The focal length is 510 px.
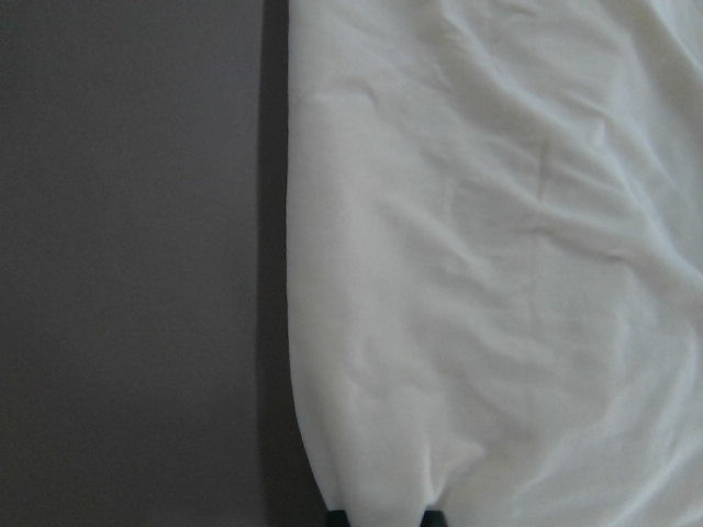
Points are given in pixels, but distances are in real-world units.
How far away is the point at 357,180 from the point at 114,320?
84mm

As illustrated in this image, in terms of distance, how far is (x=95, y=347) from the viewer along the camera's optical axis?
5.51 inches

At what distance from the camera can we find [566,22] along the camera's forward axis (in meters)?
0.203

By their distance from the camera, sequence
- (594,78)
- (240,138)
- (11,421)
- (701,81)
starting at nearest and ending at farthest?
1. (11,421)
2. (240,138)
3. (594,78)
4. (701,81)

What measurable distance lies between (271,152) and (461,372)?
0.095m

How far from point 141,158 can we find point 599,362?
17.1 cm

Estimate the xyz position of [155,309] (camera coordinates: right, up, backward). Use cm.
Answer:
(-5.7, -1.2, -14.7)

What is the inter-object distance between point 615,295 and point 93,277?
179 mm

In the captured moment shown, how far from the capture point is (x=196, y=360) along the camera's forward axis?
14.9cm

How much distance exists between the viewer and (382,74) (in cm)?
17.7

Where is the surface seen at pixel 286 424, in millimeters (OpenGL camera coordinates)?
(-20, -48, -156)

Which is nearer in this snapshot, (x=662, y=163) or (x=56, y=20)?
(x=56, y=20)

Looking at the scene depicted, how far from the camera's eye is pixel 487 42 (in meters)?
0.190

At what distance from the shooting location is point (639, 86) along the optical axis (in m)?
0.215

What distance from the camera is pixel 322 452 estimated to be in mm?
150

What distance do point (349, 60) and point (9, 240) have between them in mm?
117

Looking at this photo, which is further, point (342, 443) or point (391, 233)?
point (391, 233)

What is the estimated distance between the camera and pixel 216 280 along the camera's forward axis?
0.154m

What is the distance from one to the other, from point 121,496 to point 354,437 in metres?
0.065

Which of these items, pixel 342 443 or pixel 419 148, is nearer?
pixel 342 443

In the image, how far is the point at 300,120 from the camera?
6.51 inches

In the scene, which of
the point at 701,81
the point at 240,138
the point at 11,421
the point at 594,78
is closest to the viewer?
the point at 11,421

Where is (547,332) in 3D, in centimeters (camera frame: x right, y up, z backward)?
(6.9, -2.3, -18.1)
